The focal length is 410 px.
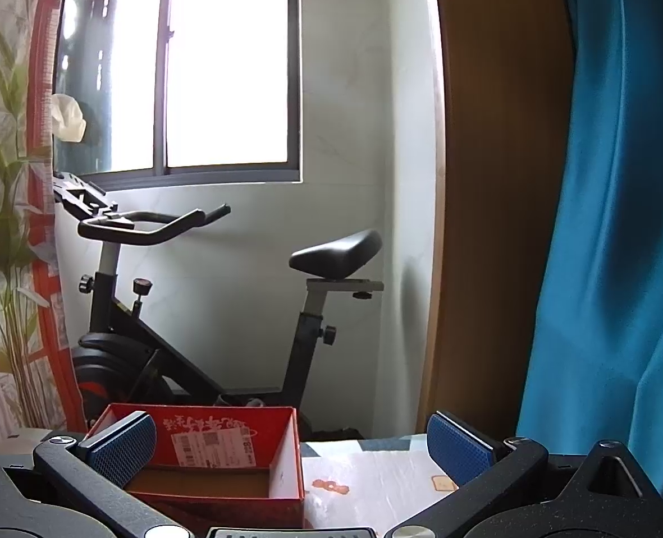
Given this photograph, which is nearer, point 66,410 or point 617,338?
point 617,338

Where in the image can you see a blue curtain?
[648,204]

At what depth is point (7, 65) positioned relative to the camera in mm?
610

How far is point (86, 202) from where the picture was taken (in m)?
0.979

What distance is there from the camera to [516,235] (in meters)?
0.755

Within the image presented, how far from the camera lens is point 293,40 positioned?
1371 mm

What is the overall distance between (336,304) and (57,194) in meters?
0.915

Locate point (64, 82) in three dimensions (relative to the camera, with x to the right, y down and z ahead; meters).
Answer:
(-1.041, -0.796, 1.323)

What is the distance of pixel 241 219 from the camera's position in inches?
52.08

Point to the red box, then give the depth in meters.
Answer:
(222, 462), 0.611 meters

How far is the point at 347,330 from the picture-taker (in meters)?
1.404

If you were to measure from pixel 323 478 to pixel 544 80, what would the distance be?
85.3cm

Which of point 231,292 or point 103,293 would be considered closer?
point 103,293

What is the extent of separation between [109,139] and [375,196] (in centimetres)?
102.0

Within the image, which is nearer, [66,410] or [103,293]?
[66,410]

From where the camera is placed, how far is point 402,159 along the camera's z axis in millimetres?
1107

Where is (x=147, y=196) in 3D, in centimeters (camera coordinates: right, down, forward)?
(-60.3, -25.5, 129.0)

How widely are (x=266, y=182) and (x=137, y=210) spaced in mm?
442

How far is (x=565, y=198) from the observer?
52.8 cm
